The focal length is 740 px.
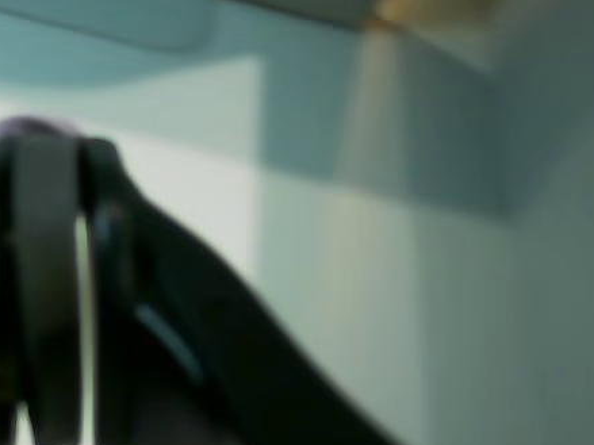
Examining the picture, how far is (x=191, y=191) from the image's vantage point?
0.40 metres

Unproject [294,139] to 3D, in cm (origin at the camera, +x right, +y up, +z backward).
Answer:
(-0.4, 4.8, -45.4)

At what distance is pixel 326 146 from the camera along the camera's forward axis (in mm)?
463

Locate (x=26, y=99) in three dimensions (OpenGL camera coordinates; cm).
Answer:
(-14.6, 6.8, -38.6)

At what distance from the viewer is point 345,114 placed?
0.48 m

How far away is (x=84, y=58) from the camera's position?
0.42 m

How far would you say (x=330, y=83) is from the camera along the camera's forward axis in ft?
1.62

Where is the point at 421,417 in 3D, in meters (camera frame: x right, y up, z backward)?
(0.056, -0.095, -0.390)

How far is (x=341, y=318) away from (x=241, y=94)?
14.8 cm

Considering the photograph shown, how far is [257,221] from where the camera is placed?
411mm

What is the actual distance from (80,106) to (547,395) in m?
0.29

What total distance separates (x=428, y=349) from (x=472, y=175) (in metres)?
0.13

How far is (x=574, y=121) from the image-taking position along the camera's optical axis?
1.571ft

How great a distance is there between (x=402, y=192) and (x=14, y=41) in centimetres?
24.2

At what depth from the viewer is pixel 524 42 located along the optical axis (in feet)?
1.79

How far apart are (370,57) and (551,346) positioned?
0.690ft

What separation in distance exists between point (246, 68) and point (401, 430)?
229 mm

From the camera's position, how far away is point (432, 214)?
46.9cm
